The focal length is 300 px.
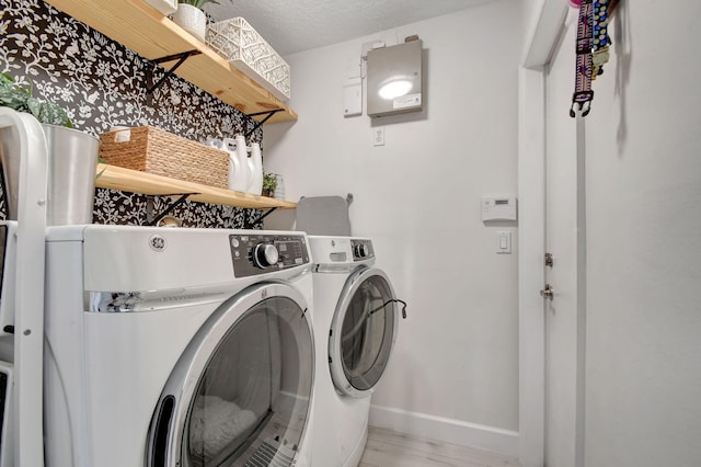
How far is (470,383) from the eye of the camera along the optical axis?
1.69 meters

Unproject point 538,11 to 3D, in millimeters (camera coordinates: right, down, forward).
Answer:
(756, -893, 1210)

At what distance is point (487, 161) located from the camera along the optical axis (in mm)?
1690

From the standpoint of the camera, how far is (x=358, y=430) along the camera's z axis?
136cm

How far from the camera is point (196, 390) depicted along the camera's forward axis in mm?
562

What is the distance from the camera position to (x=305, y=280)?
901 mm

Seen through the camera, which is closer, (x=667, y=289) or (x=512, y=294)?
(x=667, y=289)

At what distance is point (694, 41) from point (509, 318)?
1.40 meters

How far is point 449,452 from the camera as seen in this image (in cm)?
161

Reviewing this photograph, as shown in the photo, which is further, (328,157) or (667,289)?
(328,157)

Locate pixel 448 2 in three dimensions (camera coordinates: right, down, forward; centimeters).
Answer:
(55, -130, 169)

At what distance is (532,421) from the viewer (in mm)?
1484

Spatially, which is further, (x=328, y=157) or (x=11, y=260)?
(x=328, y=157)

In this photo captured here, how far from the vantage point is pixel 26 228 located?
0.52m

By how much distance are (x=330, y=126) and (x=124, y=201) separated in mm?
1265

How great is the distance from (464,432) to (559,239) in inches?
46.6

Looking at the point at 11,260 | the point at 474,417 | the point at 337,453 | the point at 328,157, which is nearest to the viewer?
the point at 11,260

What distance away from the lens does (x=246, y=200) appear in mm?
1647

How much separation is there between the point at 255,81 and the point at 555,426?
2.23 m

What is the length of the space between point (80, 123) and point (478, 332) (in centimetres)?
210

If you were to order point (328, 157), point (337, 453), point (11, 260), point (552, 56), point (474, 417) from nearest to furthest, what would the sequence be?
point (11, 260) → point (337, 453) → point (552, 56) → point (474, 417) → point (328, 157)

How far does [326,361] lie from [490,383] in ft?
3.66

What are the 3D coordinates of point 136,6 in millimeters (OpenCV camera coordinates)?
(-772, -820, 1084)
